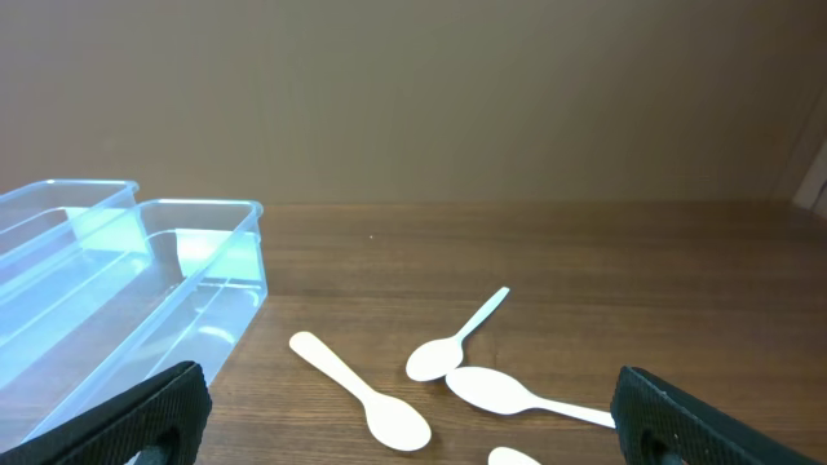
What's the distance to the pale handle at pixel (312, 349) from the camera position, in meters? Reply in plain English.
It's roughly 0.362 m from the lens.
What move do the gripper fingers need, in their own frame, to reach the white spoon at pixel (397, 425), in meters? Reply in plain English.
0.009 m to the left, 0.171 m down and 0.135 m forward in the hand's frame.
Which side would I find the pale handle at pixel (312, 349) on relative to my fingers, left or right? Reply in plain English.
Looks like left.
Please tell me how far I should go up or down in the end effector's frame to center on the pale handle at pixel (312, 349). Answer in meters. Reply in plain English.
The up/down move of the end effector in its own frame that lines it up with the pale handle at pixel (312, 349) is 0.172 m down.
